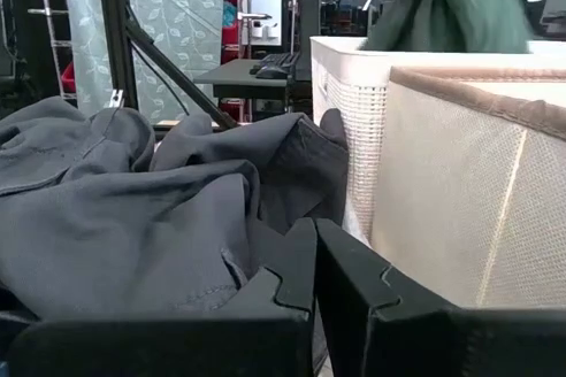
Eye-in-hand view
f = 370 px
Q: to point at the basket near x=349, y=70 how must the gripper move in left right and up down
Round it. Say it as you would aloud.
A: right by four centimetres, then up by three centimetres
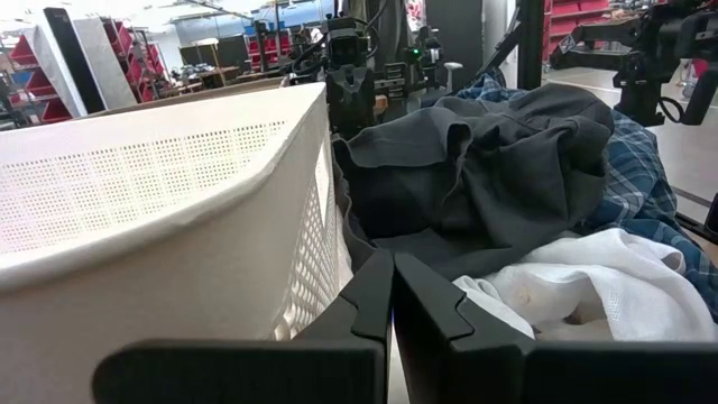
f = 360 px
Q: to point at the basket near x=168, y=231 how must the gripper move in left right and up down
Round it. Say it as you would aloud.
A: left by five centimetres, then up by three centimetres
